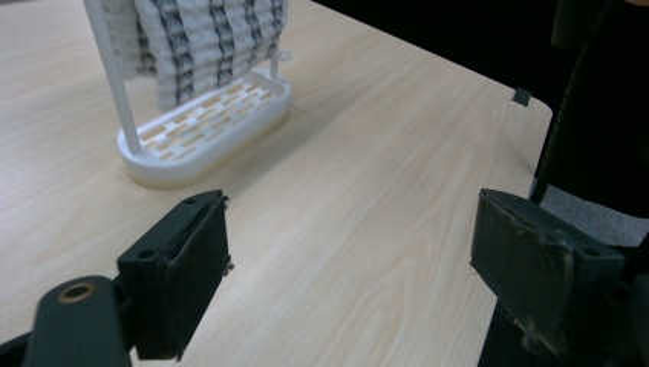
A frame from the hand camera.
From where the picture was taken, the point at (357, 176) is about 291 mm away.
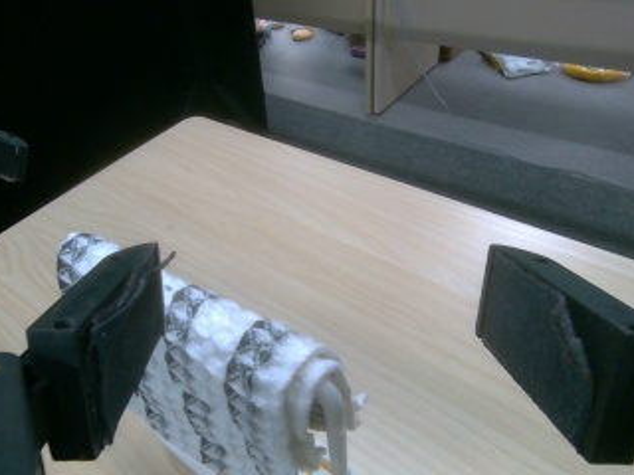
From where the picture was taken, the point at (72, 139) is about 1180 mm away.
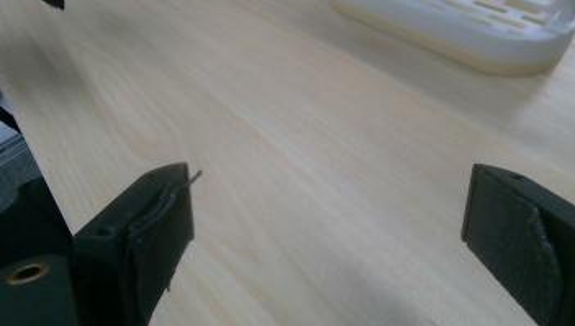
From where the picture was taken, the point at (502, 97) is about 194 mm away.
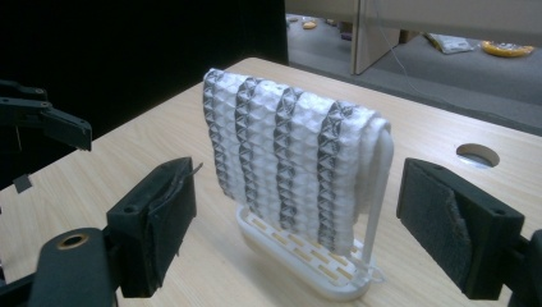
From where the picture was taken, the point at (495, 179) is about 341 mm away.
